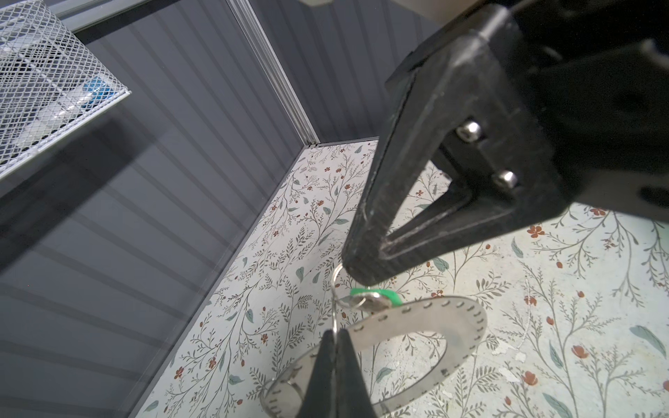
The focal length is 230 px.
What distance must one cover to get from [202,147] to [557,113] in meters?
0.601

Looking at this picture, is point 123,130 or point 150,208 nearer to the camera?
point 123,130

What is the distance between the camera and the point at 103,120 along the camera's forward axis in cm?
39.5

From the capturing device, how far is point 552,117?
72 mm

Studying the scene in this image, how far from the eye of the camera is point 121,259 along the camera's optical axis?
423 mm

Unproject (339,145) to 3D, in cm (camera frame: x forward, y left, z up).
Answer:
(69.7, -1.4, 17.7)

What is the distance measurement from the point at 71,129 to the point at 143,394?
45.8 cm

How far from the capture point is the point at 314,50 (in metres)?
0.601

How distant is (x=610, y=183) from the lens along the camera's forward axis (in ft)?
0.214

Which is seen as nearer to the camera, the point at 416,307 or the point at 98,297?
the point at 416,307

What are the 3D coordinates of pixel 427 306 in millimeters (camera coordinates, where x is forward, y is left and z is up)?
(117, -46, -45)

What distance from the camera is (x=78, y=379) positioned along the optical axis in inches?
15.15

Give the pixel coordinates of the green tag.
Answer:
(391, 293)

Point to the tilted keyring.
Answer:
[467, 323]

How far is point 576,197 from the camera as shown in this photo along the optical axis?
7.9 centimetres

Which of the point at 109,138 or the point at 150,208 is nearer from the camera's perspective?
the point at 109,138

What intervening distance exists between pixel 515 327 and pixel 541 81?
0.309 meters

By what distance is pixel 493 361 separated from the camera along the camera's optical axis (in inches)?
10.52

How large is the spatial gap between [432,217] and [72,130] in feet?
1.361
